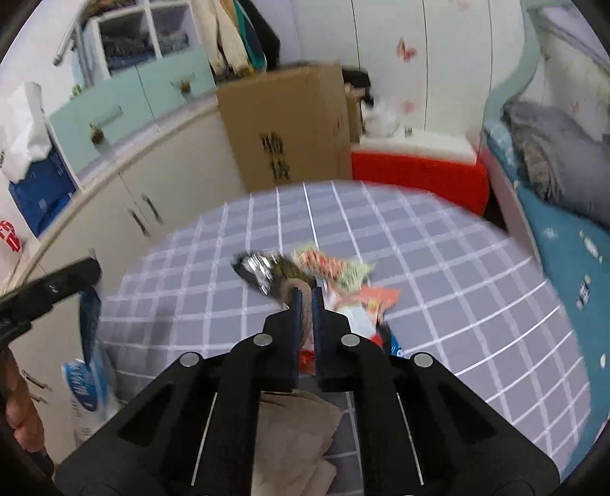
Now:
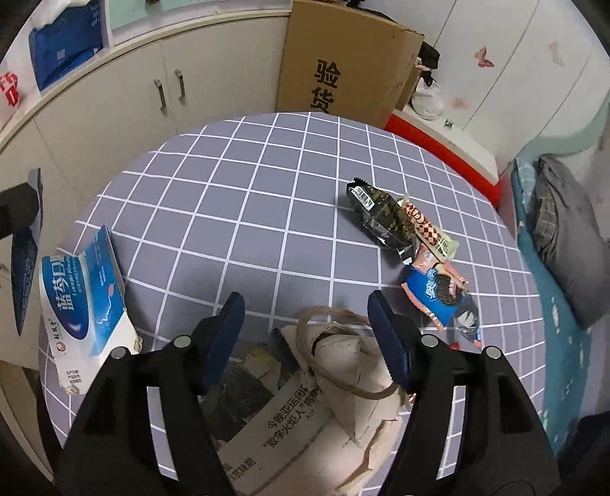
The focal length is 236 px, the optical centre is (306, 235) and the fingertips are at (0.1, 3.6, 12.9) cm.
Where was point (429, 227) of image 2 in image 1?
[330, 266]
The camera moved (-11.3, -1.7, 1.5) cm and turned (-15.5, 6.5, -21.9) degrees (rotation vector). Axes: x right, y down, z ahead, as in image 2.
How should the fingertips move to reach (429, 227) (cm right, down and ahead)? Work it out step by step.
Same point in image 1: (330, 266)
Lens distortion: too large to triangulate
Depth by eye ~ 19.3 cm
Right of the camera ~ 11.2 cm
Down from the camera ~ -0.8 cm
Offset = (right, down, depth) - fingertips = (11.2, -0.8, 19.3) - (0.1, 3.6, 12.9) = (11.1, -4.4, 6.4) cm
Between the fingers? no
